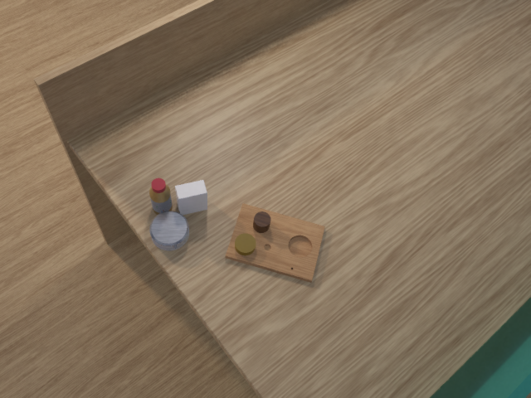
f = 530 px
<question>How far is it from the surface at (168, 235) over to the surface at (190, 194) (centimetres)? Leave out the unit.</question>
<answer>10.1</answer>
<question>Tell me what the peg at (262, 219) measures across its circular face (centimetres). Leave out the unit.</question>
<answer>3.8</answer>
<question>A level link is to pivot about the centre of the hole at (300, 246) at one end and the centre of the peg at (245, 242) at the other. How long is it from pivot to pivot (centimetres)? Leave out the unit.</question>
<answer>12.4</answer>
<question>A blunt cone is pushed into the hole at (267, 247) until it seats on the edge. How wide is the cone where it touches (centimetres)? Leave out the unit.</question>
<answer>1.5</answer>
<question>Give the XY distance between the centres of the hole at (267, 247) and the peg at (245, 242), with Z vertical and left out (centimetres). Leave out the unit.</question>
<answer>5.0</answer>
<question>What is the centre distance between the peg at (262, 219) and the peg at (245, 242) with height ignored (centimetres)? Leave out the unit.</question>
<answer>6.3</answer>
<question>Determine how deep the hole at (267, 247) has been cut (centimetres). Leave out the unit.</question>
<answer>0.7</answer>
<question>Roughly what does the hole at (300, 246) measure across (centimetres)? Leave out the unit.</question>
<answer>5.4</answer>
